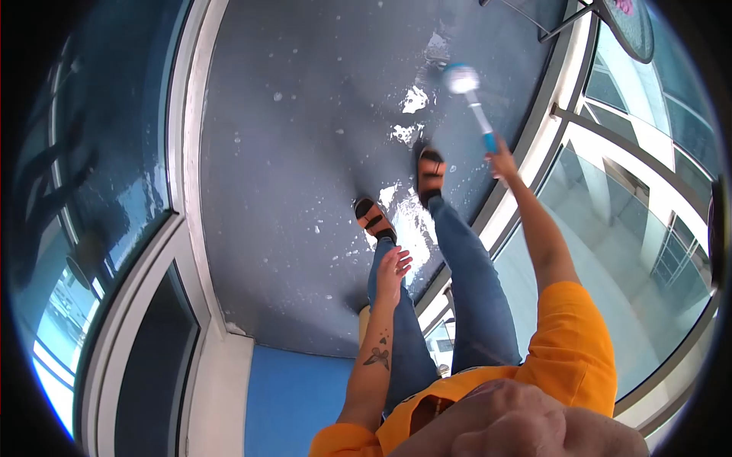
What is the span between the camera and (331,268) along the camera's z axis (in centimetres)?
107.7

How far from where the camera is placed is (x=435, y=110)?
0.692 m

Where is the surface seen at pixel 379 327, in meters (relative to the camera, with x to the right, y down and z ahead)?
(0.022, 0.184, 0.439)

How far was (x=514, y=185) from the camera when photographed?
42.1 cm

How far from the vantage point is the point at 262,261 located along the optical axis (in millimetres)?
1017

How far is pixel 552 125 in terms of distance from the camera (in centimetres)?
61.1

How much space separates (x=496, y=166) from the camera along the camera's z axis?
1.507 feet

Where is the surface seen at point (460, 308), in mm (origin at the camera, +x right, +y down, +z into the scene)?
(204, 165, 471)

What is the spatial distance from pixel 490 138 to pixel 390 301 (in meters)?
0.459

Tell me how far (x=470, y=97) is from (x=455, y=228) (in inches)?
14.51

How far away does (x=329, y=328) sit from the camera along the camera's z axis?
55.45 inches

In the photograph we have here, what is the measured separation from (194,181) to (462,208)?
3.558 ft

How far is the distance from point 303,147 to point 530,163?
2.665ft

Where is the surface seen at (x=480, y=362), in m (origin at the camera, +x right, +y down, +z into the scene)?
(0.248, 0.282, 0.418)

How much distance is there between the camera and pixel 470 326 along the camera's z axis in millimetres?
433

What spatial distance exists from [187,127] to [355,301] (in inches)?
45.19

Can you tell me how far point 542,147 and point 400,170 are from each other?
559 mm

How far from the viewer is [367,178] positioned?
2.708 feet
